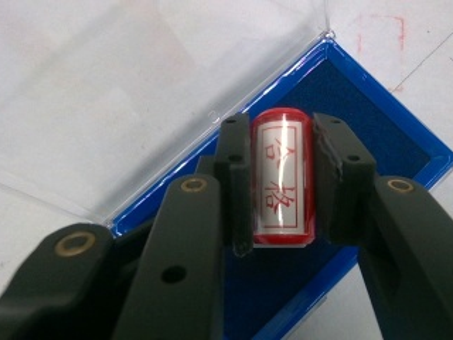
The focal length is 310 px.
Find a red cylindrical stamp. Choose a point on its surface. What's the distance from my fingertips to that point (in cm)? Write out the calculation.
Where the fingertips would meet: at (272, 156), depth: about 10.8 cm
Red cylindrical stamp: at (281, 128), depth: about 10.5 cm
Forward = object depth - fingertip depth = 10.5 - 10.8 = -0.3 cm
Right of the fingertips: about 0.3 cm
Down from the fingertips: about -1.0 cm
Straight-line distance = sqrt(forward^2 + right^2 + down^2) = sqrt((-0.3)^2 + 0.3^2 + (-1.0)^2) = 1.1 cm
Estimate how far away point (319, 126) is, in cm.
10.4
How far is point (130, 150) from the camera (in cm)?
15.3
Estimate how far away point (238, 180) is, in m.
0.085
